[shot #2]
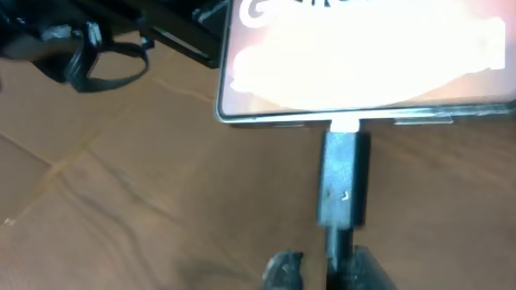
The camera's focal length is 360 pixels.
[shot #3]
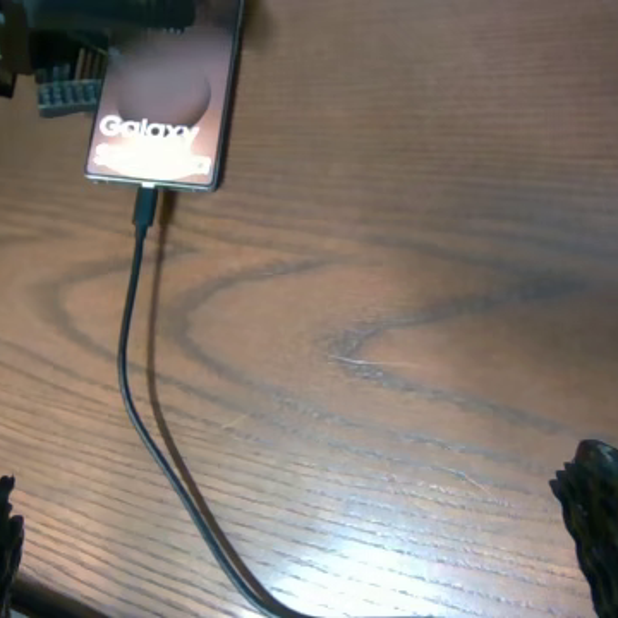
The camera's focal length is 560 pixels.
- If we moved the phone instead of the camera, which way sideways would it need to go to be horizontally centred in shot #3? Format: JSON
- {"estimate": "right"}
